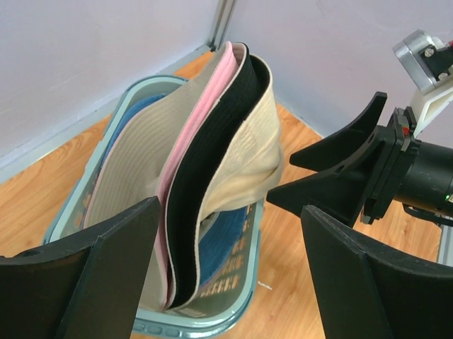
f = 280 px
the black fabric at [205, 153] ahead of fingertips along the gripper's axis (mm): 56
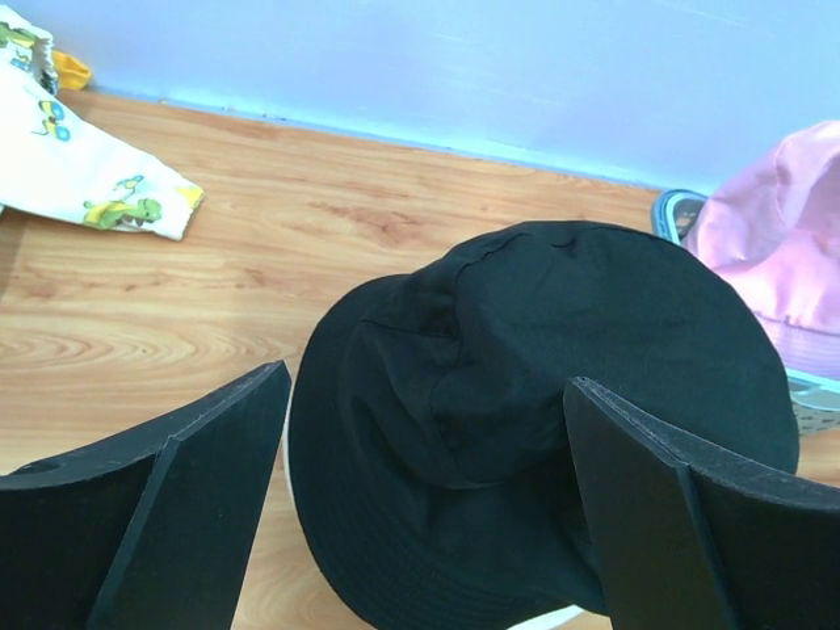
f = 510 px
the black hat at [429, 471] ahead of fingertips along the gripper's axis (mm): 7
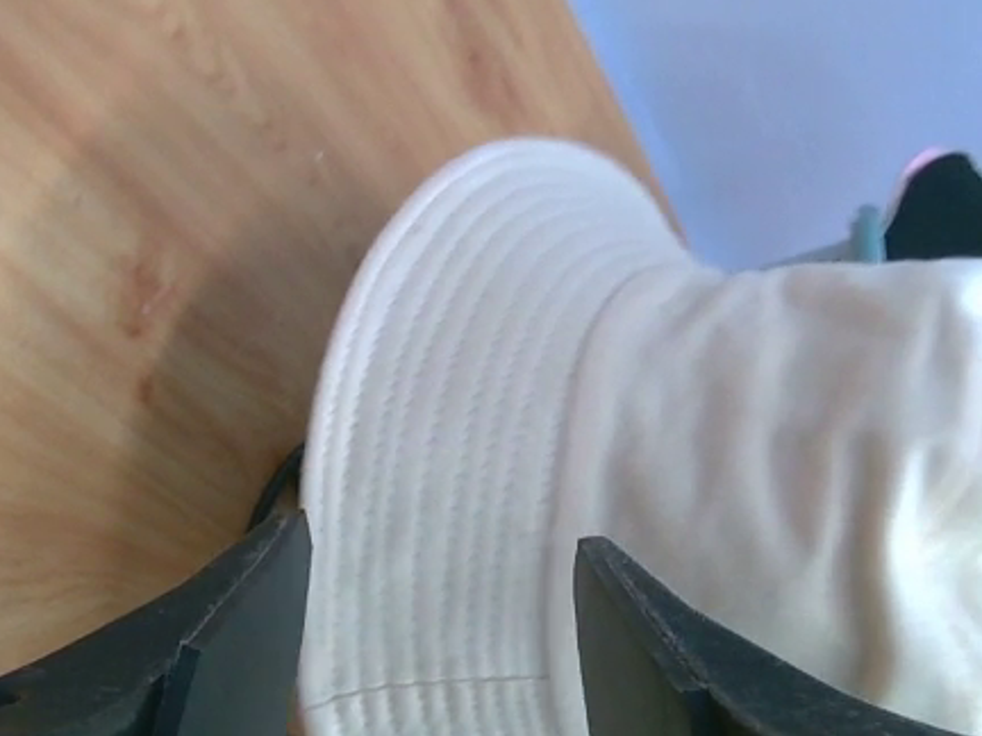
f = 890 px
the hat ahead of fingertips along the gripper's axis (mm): 29
